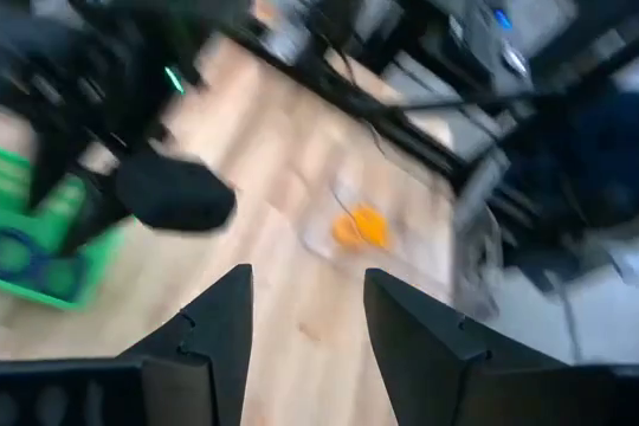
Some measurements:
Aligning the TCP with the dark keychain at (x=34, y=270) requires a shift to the left.
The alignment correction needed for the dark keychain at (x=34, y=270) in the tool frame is 9.4 inches left and 4.4 inches down.
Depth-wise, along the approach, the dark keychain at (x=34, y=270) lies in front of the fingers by 8.6 inches.
